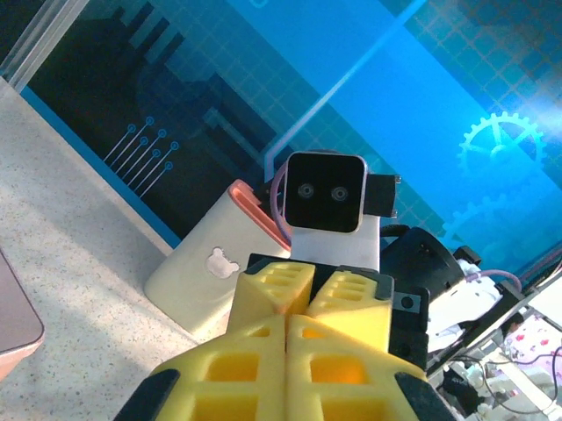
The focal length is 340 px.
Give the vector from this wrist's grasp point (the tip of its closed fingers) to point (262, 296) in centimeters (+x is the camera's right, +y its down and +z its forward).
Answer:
(-0.7, -0.7, 1.7)

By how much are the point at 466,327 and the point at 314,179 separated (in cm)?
34.3

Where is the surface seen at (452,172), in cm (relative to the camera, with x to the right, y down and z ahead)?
(33.0, -7.2, 65.3)

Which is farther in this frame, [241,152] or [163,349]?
[241,152]

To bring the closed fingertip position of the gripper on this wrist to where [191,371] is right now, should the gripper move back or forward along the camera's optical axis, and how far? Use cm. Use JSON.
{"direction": "back", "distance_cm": 3.0}

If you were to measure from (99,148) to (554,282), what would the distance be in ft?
3.078

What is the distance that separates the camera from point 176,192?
71.8 centimetres

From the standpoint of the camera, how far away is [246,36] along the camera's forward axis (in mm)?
656

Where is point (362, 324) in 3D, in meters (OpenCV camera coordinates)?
(0.025, 0.036, 0.107)

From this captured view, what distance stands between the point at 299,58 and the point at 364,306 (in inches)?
24.73

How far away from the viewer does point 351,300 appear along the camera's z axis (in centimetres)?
11.5

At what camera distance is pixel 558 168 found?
62.9 cm

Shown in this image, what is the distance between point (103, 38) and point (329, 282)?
2.526 feet

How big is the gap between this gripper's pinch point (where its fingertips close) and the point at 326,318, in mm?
14

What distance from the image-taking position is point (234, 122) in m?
0.683

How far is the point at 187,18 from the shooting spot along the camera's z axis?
0.664 metres

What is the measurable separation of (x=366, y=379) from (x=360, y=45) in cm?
67.6

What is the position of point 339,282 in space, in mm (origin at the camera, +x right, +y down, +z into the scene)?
(24, 30, 139)

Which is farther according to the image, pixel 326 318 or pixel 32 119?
pixel 32 119

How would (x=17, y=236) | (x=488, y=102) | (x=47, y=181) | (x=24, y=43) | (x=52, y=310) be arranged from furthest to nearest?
(x=24, y=43)
(x=488, y=102)
(x=47, y=181)
(x=17, y=236)
(x=52, y=310)

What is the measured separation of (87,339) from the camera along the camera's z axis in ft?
1.231

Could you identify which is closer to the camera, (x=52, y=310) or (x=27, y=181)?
(x=52, y=310)

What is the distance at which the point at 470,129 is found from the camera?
2.085ft

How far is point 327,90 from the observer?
653 mm

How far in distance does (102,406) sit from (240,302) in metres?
0.312

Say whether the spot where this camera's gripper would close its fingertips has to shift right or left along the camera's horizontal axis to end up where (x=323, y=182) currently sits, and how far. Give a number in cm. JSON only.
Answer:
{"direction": "right", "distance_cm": 2.2}

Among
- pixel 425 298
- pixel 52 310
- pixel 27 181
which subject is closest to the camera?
pixel 425 298
